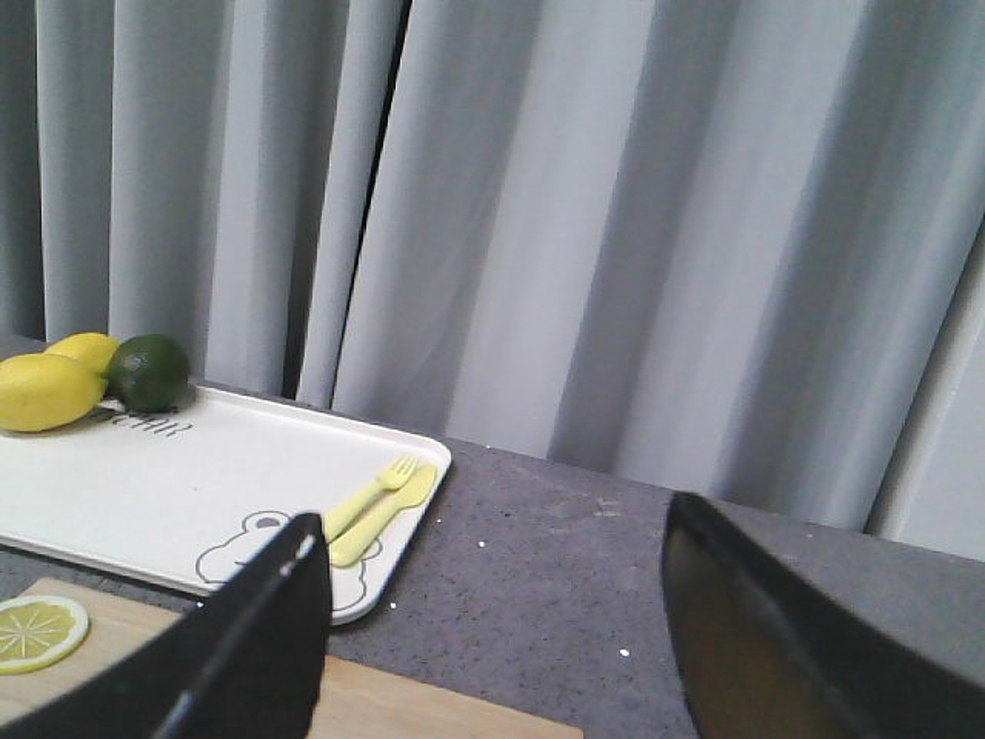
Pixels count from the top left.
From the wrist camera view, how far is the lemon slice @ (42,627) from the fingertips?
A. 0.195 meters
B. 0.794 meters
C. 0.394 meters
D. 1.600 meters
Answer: C.
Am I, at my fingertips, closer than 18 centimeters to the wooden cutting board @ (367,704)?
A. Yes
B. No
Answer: B.
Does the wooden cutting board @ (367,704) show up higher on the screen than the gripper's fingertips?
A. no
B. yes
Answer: A.
